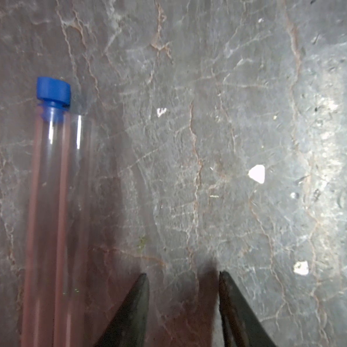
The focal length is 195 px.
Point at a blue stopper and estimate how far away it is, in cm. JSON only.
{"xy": [53, 90], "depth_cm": 9.8}
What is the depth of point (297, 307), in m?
0.097
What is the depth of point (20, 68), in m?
0.118
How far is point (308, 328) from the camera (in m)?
0.096
